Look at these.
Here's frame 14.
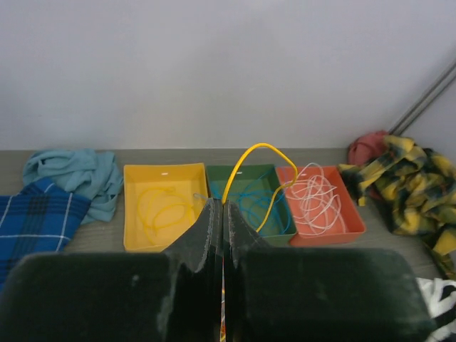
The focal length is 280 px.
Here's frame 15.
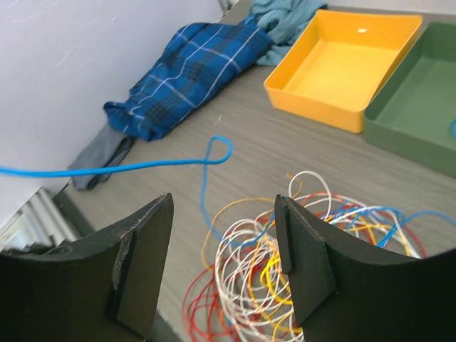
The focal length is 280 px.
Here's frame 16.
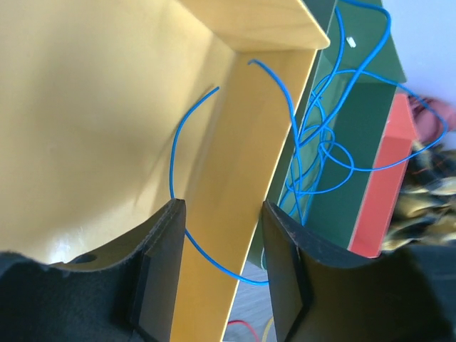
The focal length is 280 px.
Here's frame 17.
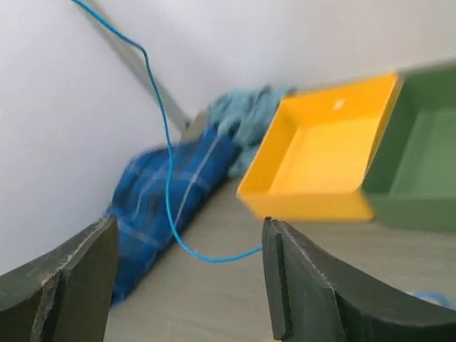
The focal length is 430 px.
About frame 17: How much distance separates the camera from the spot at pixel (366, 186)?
48.9 centimeters
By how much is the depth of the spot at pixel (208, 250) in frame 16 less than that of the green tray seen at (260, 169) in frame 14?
56.6 centimeters
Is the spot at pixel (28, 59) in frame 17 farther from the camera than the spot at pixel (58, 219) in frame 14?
yes
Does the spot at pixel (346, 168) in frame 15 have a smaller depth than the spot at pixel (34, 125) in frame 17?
yes
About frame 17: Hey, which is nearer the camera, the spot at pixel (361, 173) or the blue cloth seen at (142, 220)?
the spot at pixel (361, 173)
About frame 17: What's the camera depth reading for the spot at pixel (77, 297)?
9.9 centimeters
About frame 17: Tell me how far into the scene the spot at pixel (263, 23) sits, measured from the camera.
73.9 centimeters
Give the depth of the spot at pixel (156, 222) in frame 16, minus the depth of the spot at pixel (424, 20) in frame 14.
-49.3 centimeters
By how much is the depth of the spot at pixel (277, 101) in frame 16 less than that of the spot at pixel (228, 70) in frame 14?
44.6 centimeters
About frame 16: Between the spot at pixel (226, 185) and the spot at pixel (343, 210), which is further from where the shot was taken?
the spot at pixel (343, 210)
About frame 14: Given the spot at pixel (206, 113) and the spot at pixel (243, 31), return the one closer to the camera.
the spot at pixel (243, 31)
